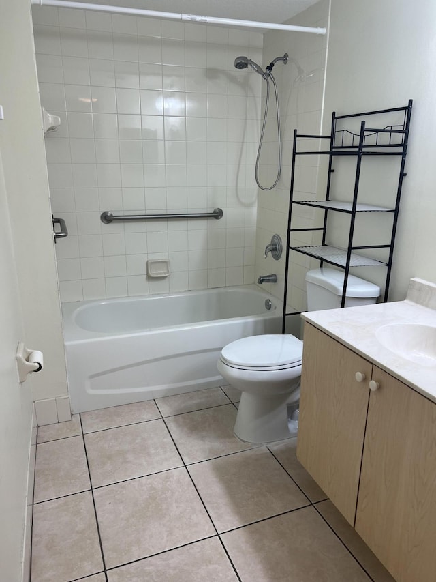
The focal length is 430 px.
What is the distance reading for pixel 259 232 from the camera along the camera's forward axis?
10.4 ft

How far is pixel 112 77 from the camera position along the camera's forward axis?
2586 millimetres

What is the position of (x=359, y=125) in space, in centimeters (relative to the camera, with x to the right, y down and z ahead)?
(67, -78, 203)

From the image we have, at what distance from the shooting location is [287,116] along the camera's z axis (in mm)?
2625

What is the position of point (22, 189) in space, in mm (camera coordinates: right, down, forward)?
(-872, -452, 1900)

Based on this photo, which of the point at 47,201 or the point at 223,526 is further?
the point at 47,201

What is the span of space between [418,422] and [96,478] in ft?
4.49

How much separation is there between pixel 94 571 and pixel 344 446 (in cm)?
93

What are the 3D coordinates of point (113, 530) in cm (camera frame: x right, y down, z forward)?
(-39, 89, 159)

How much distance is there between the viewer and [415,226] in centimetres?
178

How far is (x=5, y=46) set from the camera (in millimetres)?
1748

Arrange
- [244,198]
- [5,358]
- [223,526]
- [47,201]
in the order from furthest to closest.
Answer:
[244,198], [47,201], [223,526], [5,358]

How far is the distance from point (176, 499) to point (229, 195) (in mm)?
2037

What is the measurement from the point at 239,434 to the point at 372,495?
0.89 metres

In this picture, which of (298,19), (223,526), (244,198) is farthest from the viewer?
(244,198)

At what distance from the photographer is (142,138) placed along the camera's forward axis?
9.01 feet

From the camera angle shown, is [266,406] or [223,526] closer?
[223,526]

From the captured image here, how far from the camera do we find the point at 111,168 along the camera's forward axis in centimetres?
273

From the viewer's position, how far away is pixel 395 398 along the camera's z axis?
3.85 feet

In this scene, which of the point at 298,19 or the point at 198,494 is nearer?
the point at 198,494

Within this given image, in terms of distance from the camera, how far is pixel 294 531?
1.59 m

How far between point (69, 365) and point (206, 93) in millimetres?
1922

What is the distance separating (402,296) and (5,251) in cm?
166
